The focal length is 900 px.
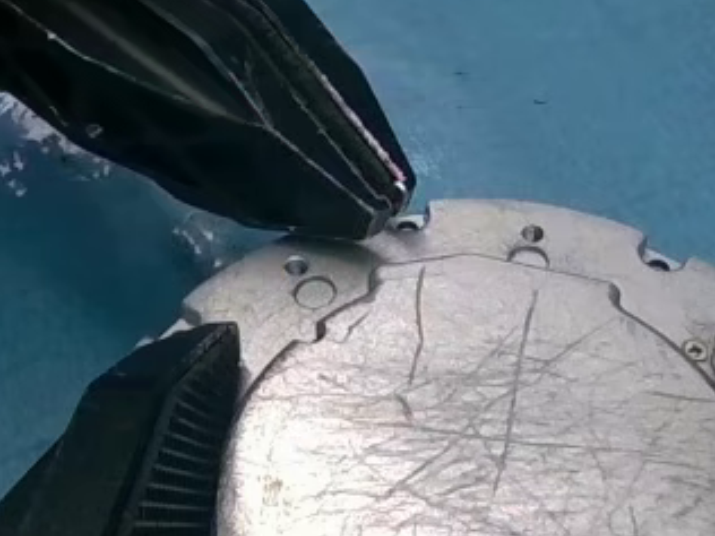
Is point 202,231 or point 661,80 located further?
point 661,80

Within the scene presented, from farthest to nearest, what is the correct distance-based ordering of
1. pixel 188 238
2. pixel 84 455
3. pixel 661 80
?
pixel 661 80, pixel 188 238, pixel 84 455

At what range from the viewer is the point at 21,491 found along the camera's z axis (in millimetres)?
72

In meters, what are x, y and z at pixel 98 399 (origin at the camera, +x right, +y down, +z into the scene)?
(-0.023, 0.012, 0.082)

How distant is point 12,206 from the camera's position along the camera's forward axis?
167 millimetres

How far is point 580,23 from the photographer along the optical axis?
211mm

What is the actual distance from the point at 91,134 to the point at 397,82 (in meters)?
0.092

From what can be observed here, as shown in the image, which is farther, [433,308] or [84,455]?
[433,308]

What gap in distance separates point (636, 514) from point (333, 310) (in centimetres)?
4.0

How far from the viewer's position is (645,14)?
0.702ft

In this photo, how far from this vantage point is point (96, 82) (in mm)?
109

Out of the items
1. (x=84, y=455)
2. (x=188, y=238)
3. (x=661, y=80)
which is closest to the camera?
(x=84, y=455)

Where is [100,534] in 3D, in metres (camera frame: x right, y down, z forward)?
(-0.019, 0.020, 0.067)

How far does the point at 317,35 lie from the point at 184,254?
57 mm

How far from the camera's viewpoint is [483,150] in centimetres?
18.2

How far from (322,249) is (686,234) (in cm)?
8.8

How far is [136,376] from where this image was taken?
8.5cm

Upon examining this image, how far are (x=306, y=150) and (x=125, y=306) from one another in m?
0.060

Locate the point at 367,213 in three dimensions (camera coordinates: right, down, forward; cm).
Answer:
(0.1, -0.7, 10.6)

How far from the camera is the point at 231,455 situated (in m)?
0.089

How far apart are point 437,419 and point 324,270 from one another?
0.026 meters

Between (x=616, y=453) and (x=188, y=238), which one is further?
(x=188, y=238)

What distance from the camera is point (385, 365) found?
0.098m
